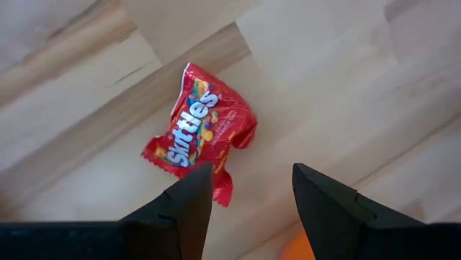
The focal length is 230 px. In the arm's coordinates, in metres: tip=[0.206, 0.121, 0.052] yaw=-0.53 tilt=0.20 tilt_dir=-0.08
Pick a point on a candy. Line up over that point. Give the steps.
Candy: at (204, 134)
Spot straight below the gripper: (238, 148)
Gap right in the image ≈ -0.020 m
Gap up in the image ≈ 0.010 m
Image right, in the arm's axes = (cos(yaw), sin(yaw)) = (cos(-0.53), sin(-0.53)) = (0.863, -0.506)
Image up, in the arm's axes = (-sin(yaw), cos(yaw)) = (0.506, 0.863)
Move = gap right * image right + gap up * image up = -0.020 * (0.863, -0.506) + 0.010 * (0.506, 0.863) = (-0.012, 0.019) m
Goal = tip + move = (0.206, 0.121) + (-0.012, 0.019) = (0.194, 0.140) m
Distance to move = sqrt((-0.012)^2 + 0.019^2) = 0.022 m
Already lined up (within 0.02 m)? 0.022 >= 0.02, so no
